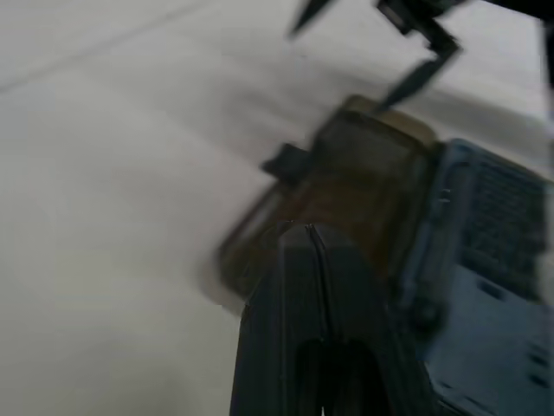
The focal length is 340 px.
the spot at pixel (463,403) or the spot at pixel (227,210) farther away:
The spot at pixel (227,210).
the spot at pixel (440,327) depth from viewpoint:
6.5 inches.
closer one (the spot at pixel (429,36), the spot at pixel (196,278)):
The spot at pixel (196,278).
